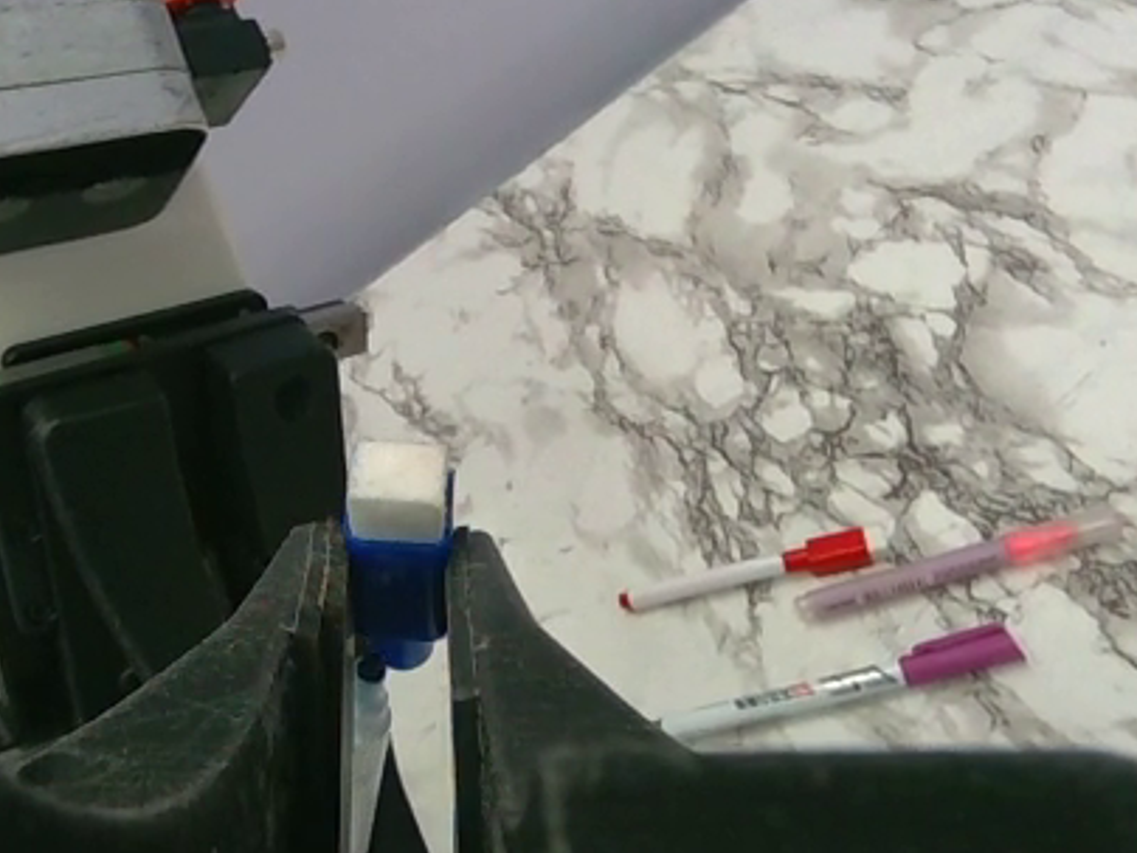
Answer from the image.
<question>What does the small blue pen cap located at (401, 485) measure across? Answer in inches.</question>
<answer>0.5 in</answer>
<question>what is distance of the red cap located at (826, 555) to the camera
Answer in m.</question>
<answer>0.443 m</answer>
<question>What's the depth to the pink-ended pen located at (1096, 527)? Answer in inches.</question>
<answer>15.8 in</answer>
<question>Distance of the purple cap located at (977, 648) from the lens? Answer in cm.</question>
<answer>39.4 cm</answer>
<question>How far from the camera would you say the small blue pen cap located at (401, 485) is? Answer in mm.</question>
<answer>128 mm</answer>
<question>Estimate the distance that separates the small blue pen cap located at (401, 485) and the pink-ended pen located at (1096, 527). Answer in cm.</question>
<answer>36.9 cm</answer>
